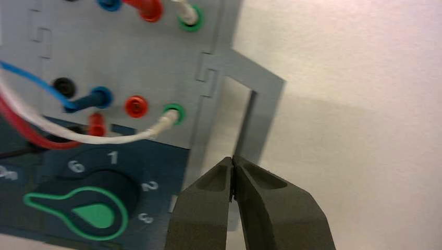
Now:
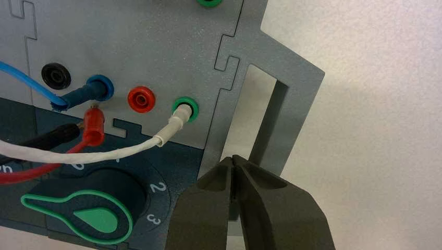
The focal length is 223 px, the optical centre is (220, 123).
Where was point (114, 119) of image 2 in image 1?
[112, 124]
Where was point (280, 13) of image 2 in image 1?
[252, 38]
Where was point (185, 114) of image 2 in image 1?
[173, 116]
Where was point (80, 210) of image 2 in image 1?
[78, 206]
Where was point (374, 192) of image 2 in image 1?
[347, 193]
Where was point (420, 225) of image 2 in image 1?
[391, 222]
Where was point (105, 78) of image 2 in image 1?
[105, 89]
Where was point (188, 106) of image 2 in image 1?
[176, 111]
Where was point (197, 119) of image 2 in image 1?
[184, 122]
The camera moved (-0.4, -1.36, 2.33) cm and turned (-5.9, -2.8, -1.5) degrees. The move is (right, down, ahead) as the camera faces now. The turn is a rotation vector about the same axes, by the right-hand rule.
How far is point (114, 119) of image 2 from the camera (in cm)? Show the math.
Match in image 1: (112, 124)
Lens distortion: small
With the camera's turn undone = (112, 124) rotated by (5.9, 2.8, 1.5) degrees = (125, 99)
Parallax in y = 99 − 119 = -20 px
Pixels from centre = 99 − 123 = -24 px
Depth = (focal length × move down − pixels from centre × move ahead) / parallax = (223 × (-1.36) − (-24) × 2.33) / (-20) = (-303.28 − (-55.92)) / (-20) = -247.36 / (-20) = 12.4 cm
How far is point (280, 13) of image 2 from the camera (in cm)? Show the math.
Match in image 1: (252, 38)
Lens distortion: small
With the camera's turn undone = (252, 38) rotated by (5.9, 2.8, 1.5) degrees = (268, 11)
Parallax in x = 268 − 280 = -12 px
Pixels from centre = 268 − 220 = 48 px
Depth = (focal length × move right − pixels from centre × move ahead) / parallax = (223 × (-0.4) − 48 × 2.33) / (-12) = (-89.2 − 111.84) / (-12) = -201.04 / (-12) = 16.8 cm
